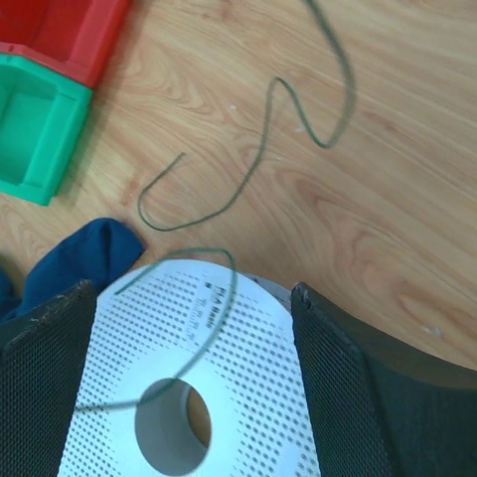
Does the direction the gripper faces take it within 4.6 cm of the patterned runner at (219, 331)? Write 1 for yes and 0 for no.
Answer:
I'd need a view that shows the patterned runner, and this one doesn't.
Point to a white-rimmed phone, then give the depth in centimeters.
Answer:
This photo doesn't show any white-rimmed phone.
At which pixel can you see the white perforated spool, and how far away, in centimeters?
Answer:
(259, 397), 22.8 cm
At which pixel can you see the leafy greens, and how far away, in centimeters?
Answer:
I don't see any leafy greens in this image.
